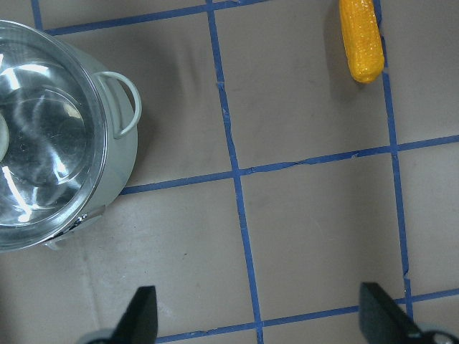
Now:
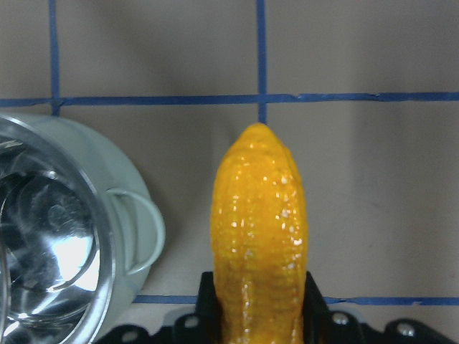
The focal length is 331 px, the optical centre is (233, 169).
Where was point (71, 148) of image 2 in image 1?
[62, 42]
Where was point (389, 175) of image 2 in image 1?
[320, 55]
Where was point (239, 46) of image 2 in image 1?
out of view
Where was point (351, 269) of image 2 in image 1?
[301, 136]
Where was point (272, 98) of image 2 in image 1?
[217, 6]
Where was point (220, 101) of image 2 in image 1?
[176, 14]
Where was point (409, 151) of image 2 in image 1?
[333, 33]
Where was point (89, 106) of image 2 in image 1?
[69, 34]
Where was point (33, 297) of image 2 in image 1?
[49, 189]
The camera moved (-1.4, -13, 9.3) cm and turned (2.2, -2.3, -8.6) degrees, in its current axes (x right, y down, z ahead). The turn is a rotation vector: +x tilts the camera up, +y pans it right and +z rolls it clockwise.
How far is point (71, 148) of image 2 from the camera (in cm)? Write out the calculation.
In image 1: (62, 42)
Lens distortion: small
Corrected for the turn = (62, 42) rotated by (-2.2, 2.3, 8.6) degrees = (100, 36)
Disparity in y = 36 - 148 = -112 px
Pixels from centre = 36 - 169 = -133 px
Depth = (focal length · move down - pixels from centre · move ahead) / disparity = (331 · (-13) - (-133) · 9.3) / (-112) = (-4303 - (-1236.9)) / (-112) = -3066.1 / (-112) = 27.4 cm
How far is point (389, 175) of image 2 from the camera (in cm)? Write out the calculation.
In image 1: (320, 55)
Lens distortion: small
Corrected for the turn = (320, 55) rotated by (-2.2, 2.3, 8.6) degrees = (348, 83)
Disparity in y = 83 - 175 = -92 px
Pixels from centre = 83 - 169 = -86 px
Depth = (focal length · move down - pixels from centre · move ahead) / disparity = (331 · (-13) - (-86) · 9.3) / (-92) = (-4303 - (-799.8)) / (-92) = -3503.2 / (-92) = 38.1 cm
